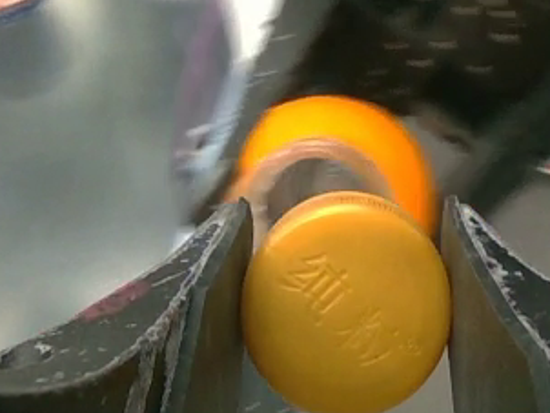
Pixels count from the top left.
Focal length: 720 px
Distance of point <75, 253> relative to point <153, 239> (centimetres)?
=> 6.7 cm
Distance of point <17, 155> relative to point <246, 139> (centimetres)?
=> 55.4 cm
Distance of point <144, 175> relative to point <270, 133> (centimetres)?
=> 51.3 cm
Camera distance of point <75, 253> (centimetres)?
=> 66.1 cm
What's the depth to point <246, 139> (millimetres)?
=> 224 mm
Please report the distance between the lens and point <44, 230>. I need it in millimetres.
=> 675 mm
